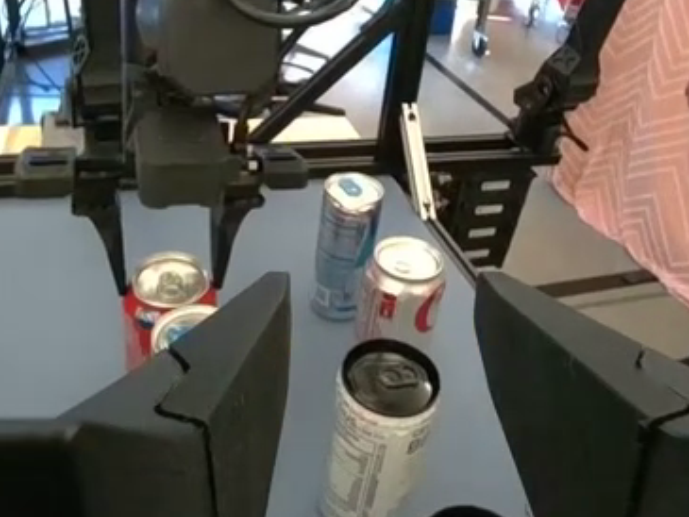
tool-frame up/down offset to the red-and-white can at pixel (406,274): down 16.5 centimetres
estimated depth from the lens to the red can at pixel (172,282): 42.8 centimetres
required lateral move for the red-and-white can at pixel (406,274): right
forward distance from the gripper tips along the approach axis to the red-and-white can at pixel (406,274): 32.4 centimetres
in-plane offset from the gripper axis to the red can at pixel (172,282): left 11.9 centimetres and down 15.0 centimetres
